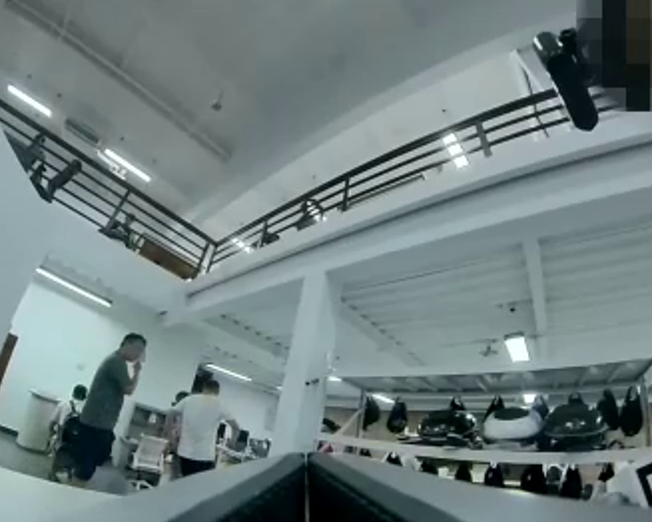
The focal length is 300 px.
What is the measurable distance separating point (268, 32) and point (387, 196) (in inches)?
143.03

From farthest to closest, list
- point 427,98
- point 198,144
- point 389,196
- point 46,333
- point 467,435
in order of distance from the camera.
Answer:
point 198,144 > point 427,98 > point 46,333 > point 389,196 > point 467,435

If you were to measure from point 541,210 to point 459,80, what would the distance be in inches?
145.87

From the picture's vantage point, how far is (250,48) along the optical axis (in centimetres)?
423.5

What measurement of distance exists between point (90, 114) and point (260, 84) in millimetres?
3848

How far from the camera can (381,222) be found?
2.306 meters

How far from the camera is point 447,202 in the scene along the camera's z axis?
2044 mm

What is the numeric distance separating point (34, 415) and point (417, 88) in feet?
20.773

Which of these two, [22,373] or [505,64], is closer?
[22,373]

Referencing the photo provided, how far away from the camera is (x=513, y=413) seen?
1.297 m

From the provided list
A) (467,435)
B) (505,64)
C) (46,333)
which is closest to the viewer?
(467,435)

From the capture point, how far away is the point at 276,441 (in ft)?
5.652

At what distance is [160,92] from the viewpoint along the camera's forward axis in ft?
16.018

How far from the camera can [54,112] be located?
189.92 inches

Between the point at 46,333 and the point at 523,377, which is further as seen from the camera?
the point at 46,333

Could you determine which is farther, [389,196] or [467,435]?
[389,196]

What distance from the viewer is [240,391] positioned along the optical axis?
590.4 centimetres

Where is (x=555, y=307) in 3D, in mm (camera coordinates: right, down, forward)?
(2298, 394, 2646)

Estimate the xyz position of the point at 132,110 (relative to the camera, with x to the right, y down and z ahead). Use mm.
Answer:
(-3744, -3155, 5128)

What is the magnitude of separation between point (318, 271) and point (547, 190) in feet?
5.540

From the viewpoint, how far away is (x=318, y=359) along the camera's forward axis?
202.4cm

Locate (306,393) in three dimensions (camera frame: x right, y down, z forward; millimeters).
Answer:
(-121, 867, 1842)

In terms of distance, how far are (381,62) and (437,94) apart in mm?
1200
